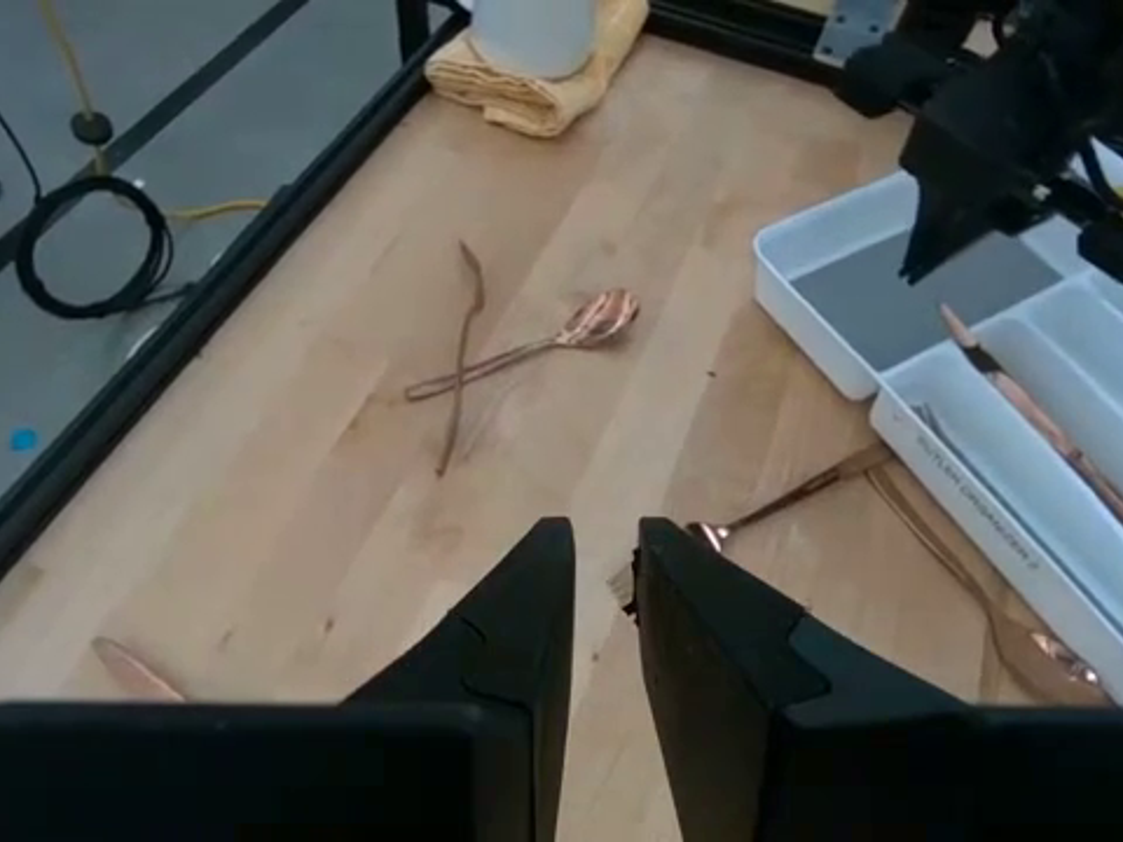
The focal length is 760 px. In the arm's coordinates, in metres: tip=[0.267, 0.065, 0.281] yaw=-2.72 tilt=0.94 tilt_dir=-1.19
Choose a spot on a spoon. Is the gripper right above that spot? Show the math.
Spoon: pixel (604, 316)
Going straight down, the gripper lands at: (528, 820)
Offset right in the image ~ 0.044 m
Offset up in the image ~ 0.291 m
Image right, in the arm's axes = (cos(yaw), sin(yaw)) = (cos(-2.72), sin(-2.72)) = (-0.912, -0.409)
Image up, in the arm's axes = (-sin(yaw), cos(yaw)) = (0.409, -0.912)
Move = offset right * image right + offset up * image up = 0.044 * (-0.912, -0.409) + 0.291 * (0.409, -0.912) = (0.079, -0.283) m
Target = tip + move = (0.267, 0.065) + (0.079, -0.283) = (0.346, -0.218) m
Length of the move = sqrt(0.079**2 + (-0.283)**2) = 0.294 m
Lined up (within 0.02 m)? 0.294 >= 0.02, so no
